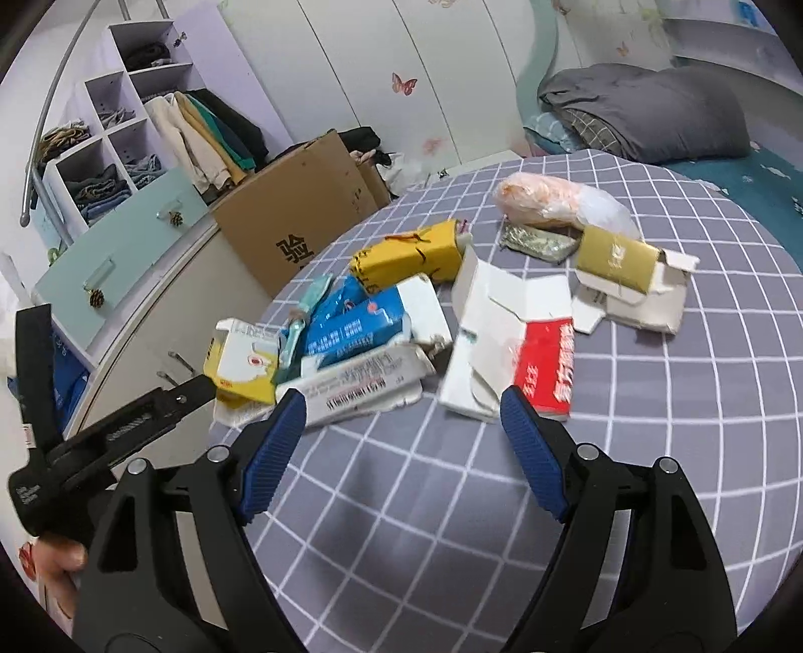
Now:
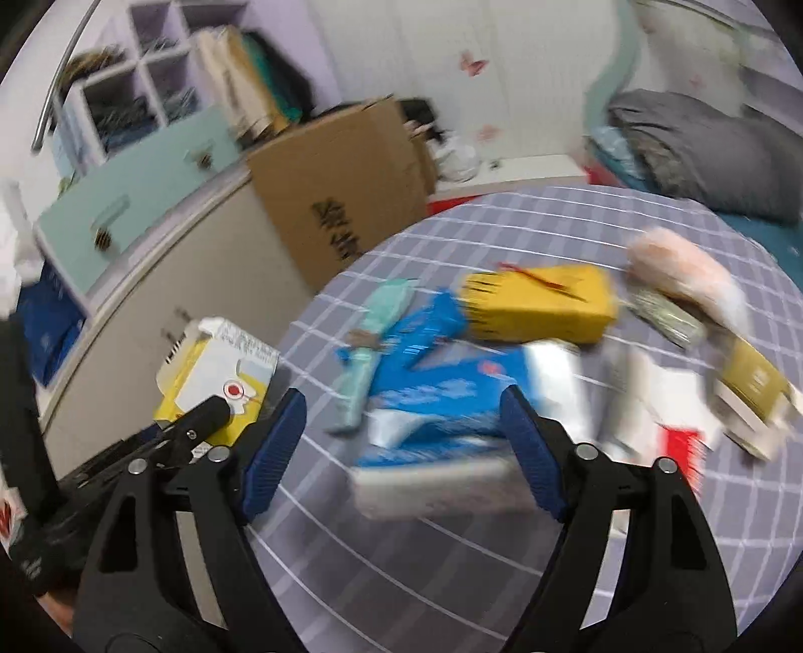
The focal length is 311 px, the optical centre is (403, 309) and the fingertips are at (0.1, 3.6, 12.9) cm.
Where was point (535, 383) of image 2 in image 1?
[399, 306]
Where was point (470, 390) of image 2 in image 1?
[357, 327]
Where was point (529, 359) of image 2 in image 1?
[396, 293]
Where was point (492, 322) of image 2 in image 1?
[371, 277]
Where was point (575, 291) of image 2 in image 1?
[427, 236]
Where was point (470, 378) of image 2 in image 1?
[358, 319]
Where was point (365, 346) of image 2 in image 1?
[297, 319]
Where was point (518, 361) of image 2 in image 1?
[390, 297]
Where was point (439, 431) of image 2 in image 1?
[339, 357]
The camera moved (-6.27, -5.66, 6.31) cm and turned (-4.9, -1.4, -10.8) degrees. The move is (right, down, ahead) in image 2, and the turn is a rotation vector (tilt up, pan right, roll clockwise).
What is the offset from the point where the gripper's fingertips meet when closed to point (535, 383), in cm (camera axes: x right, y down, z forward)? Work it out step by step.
Same point in image 1: (399, 306)
Lens distortion: too large to triangulate
Depth ≈ 14.9 cm
Right of the camera ≈ 6.9 cm
Down from the camera ≈ 3.9 cm
From the fingertips = (right, down, depth) - fingertips = (6.9, 3.9, 14.9) - (0.1, 3.6, 12.9) = (6.8, 0.3, 2.0) cm
Between the fingers? no
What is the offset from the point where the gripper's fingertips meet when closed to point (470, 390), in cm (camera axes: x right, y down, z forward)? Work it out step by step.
Same point in image 1: (357, 327)
Lens distortion: small
Corrected for the turn = (357, 327) rotated by (4.9, 1.4, 10.8) degrees = (365, 292)
Parallax in x = 365 - 470 = -105 px
Pixels from centre = 365 - 403 = -38 px
Depth = (focal length * move right - pixels from centre * move ahead) / parallax = (311 * (-6.27) - (-38) * 6.31) / (-105) = (-1949.97 - (-239.78)) / (-105) = -1710.19 / (-105) = 16.3 cm
Right of the camera ≈ 3.6 cm
Down from the camera ≈ 4.4 cm
From the fingertips = (right, down, depth) - fingertips = (3.6, 4.4, 16.3) - (0.1, 3.6, 12.9) = (3.5, 0.8, 3.4) cm
Between the fingers? no
